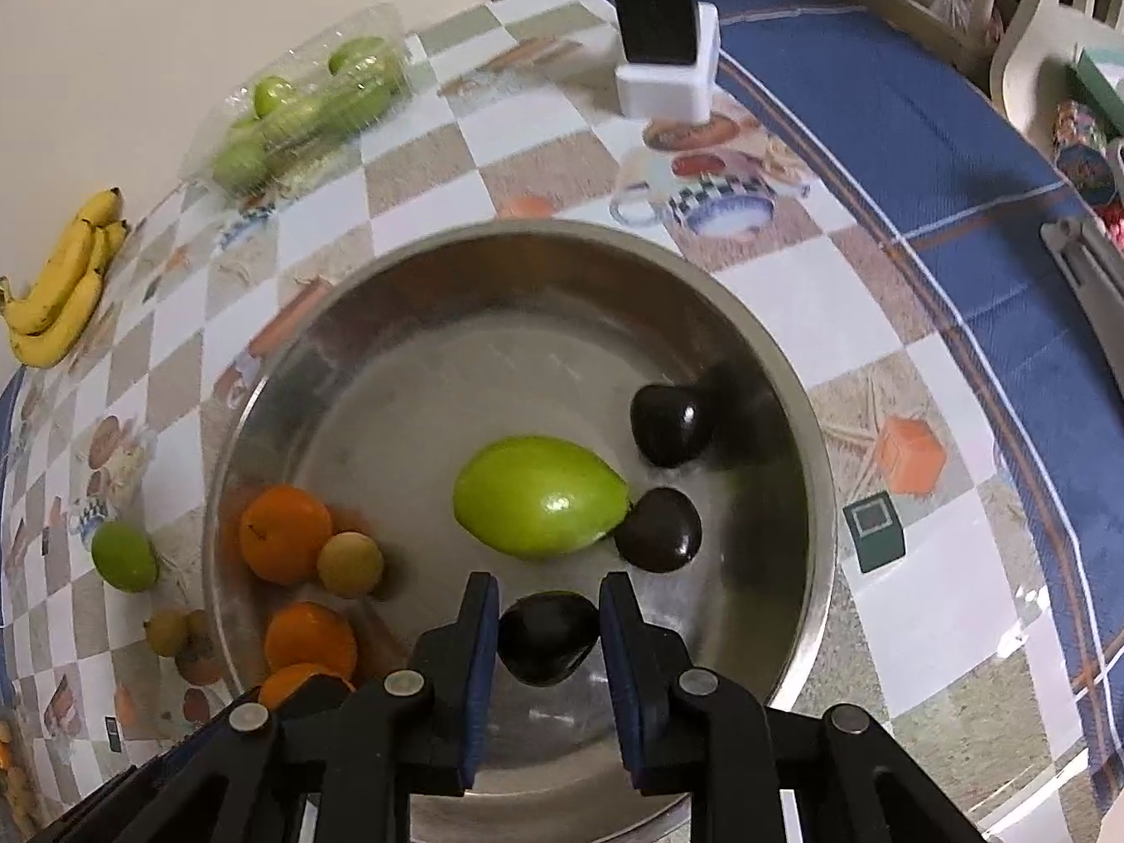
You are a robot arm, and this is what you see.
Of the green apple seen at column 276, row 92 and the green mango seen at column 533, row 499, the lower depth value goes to the green mango.
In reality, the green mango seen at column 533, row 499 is 3.7 cm wide.
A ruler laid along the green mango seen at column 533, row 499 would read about 5.4 cm.
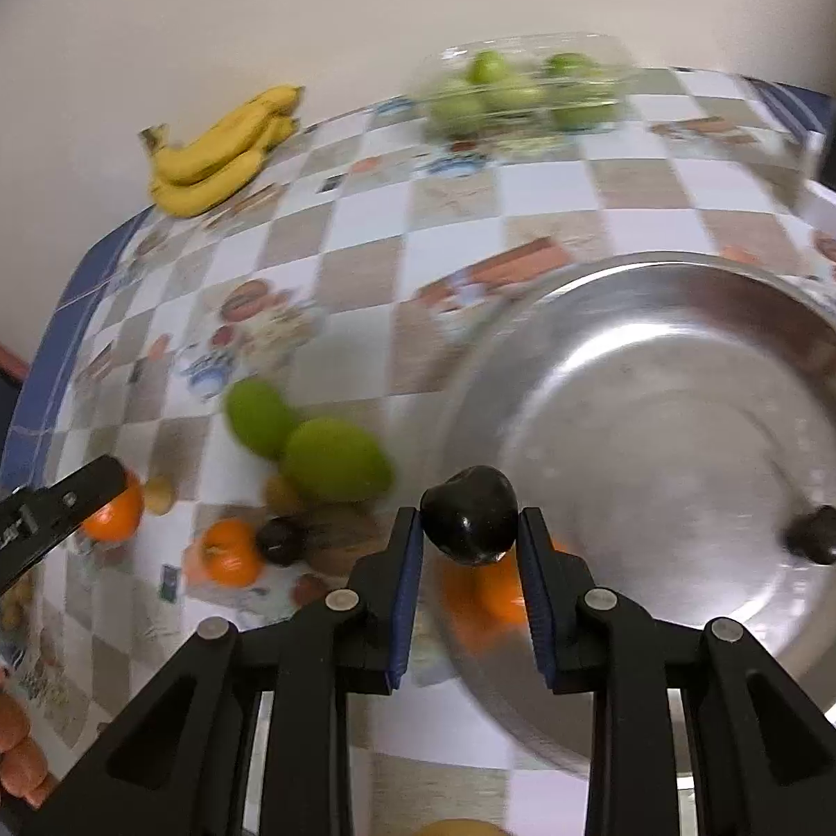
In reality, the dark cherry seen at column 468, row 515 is 2.7 cm wide.
